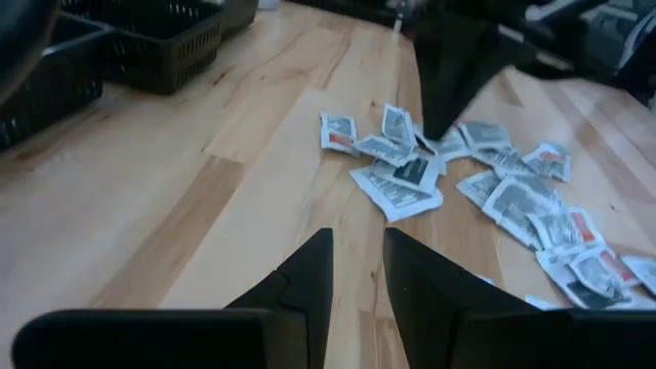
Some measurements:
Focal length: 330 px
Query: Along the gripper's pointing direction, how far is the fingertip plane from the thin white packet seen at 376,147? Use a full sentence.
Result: Measured along the approach axis, the fingertips are short of the thin white packet seen at 376,147 by 6.3 in.
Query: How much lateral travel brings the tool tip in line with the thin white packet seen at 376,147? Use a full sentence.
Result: The side offset from the fingertips to the thin white packet seen at 376,147 works out to 1.0 in right.
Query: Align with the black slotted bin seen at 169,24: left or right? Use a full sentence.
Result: In this image, the black slotted bin seen at 169,24 sits on the gripper's left.
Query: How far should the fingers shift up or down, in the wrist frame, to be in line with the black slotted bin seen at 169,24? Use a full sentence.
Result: Aligning the fingers with the black slotted bin seen at 169,24, as seen in the wrist camera, takes a vertical move of 3.8 in up.
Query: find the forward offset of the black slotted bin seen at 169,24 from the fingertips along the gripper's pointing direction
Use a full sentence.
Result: In the pointing direction, the distance still to close between the jaws and the black slotted bin seen at 169,24 is 10.7 in.
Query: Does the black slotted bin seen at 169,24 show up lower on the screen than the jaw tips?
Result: No.
